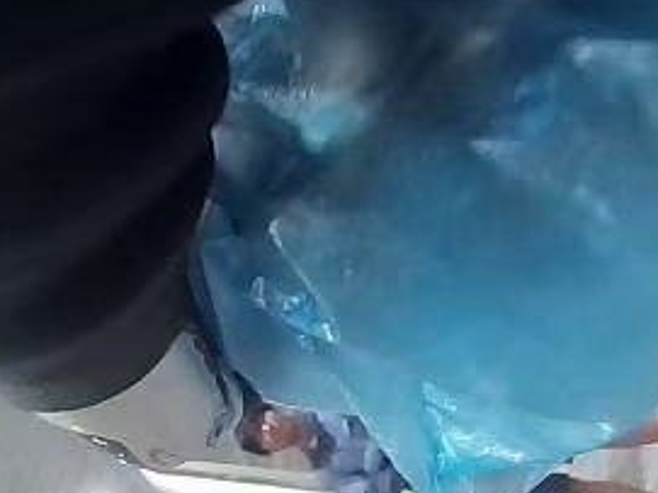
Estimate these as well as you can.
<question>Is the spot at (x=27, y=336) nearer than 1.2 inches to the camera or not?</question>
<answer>no</answer>
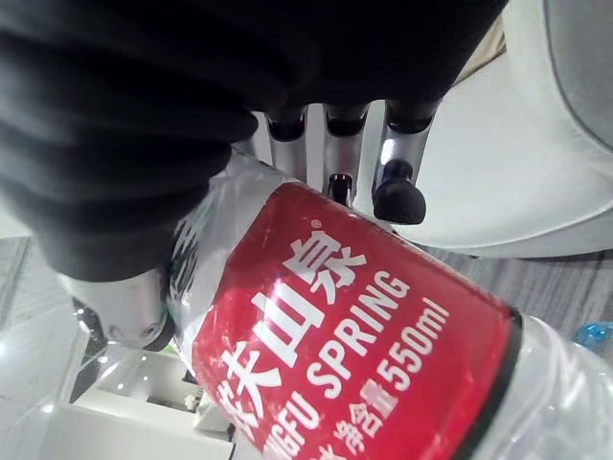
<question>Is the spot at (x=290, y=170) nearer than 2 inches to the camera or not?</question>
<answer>no</answer>
